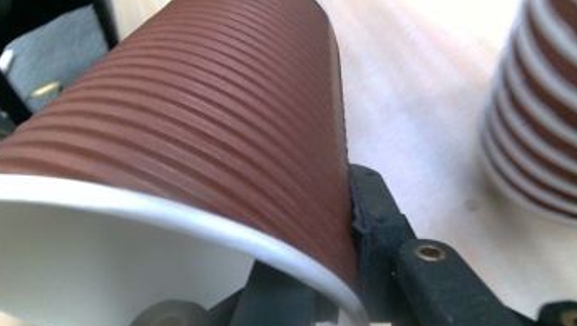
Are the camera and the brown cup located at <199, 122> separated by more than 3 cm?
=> yes
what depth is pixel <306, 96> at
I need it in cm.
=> The camera is 9 cm from pixel <306, 96>.
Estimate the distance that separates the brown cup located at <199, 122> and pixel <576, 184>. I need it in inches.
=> That's roughly 5 in.
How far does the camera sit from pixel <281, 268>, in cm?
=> Close to 6 cm.
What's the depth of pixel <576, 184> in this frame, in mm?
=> 130 mm, roughly.
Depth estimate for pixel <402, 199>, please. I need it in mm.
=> Approximately 180 mm.
